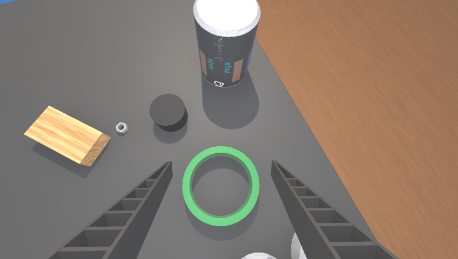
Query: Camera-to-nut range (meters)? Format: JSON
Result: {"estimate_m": 0.271}
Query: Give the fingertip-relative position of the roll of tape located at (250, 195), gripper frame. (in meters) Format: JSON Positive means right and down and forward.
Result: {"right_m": 0.033, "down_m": 0.072, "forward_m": 0.070}
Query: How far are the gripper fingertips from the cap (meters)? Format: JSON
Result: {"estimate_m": 0.144}
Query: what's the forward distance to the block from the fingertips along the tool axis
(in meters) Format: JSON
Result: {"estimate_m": 0.106}
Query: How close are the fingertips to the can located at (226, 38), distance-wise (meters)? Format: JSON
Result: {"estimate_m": 0.138}
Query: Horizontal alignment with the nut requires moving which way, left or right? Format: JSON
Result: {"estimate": "left"}
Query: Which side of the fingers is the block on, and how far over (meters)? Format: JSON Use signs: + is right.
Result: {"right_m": -0.192}
